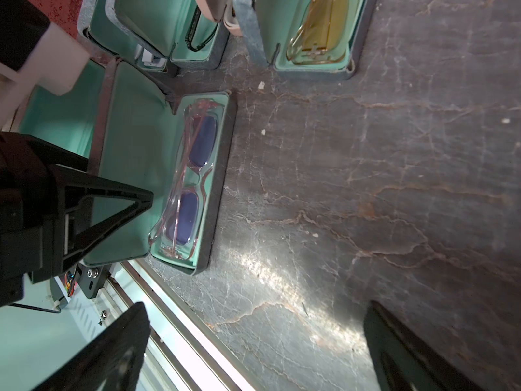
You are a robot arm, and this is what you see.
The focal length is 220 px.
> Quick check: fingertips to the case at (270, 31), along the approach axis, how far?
I'd say 13.7 cm.
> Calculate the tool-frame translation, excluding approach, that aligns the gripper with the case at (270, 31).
Move the gripper 1.0 cm right and 11.5 cm up.
